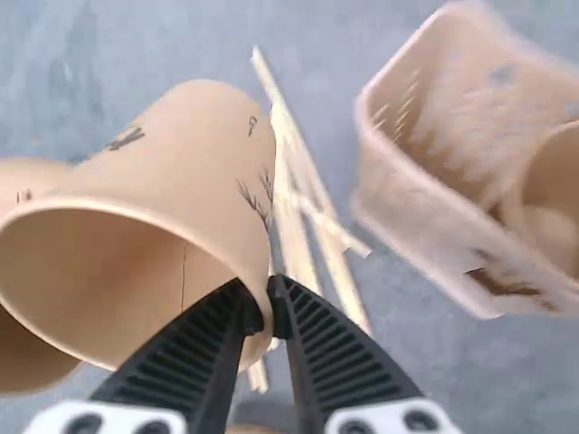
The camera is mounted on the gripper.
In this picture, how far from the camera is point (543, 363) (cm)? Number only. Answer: 29.6
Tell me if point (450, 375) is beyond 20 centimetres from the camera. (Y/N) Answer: Y
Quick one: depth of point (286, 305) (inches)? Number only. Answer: 4.6
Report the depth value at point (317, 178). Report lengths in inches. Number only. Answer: 13.6
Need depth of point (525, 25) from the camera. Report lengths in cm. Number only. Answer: 35.4
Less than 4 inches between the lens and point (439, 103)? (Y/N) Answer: N
